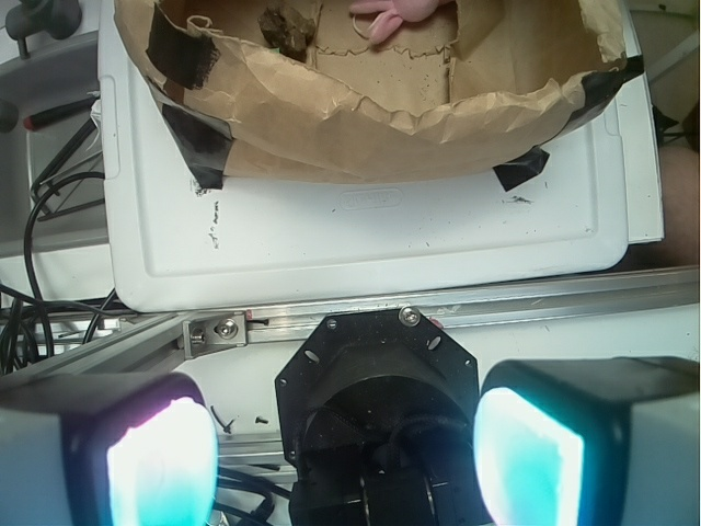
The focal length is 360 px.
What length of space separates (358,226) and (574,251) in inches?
6.61

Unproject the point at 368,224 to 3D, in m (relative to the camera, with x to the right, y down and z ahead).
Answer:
(0.027, -0.034, 0.277)

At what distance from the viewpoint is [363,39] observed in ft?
0.912

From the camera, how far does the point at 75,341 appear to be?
0.970 feet

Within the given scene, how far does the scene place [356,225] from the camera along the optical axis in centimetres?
27.7

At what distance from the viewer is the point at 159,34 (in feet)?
0.494

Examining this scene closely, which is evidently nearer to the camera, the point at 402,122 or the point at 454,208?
the point at 402,122

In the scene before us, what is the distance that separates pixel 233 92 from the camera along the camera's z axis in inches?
6.45

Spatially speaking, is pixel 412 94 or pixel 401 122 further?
pixel 412 94

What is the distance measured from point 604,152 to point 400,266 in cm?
19.0

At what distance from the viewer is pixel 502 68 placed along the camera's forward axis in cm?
27.7

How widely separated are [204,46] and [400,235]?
179 mm

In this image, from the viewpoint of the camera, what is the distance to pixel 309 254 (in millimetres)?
277

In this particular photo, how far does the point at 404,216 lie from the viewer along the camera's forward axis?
27.6 cm

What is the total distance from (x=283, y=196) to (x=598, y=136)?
0.843 feet

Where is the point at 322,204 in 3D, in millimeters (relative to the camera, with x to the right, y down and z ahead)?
(-8, -49, 277)

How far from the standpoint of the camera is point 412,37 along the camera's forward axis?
279 millimetres

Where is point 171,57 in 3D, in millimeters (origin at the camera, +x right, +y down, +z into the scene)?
(-73, -95, 156)

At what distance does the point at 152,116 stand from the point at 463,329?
29.4cm

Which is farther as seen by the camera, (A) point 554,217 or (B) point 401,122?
(A) point 554,217

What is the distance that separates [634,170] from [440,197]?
166 mm
